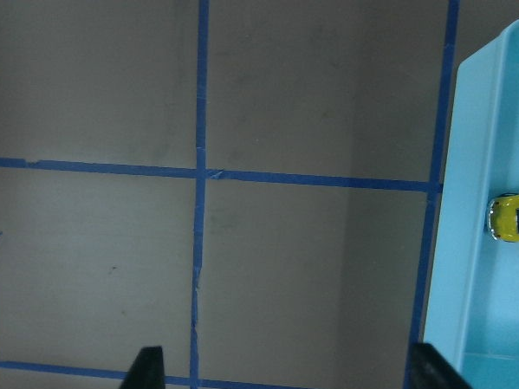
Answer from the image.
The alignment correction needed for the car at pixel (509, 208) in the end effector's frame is 9.0 inches right and 1.5 inches up.
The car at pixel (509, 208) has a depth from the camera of 14.9 inches.
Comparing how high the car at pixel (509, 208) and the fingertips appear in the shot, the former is higher.
